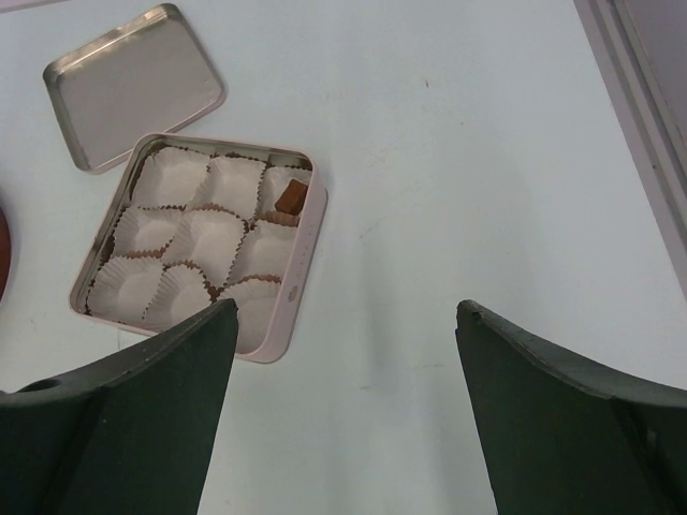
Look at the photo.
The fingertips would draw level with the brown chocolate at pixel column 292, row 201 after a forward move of 0.20 m.
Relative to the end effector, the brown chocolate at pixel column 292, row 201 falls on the left.
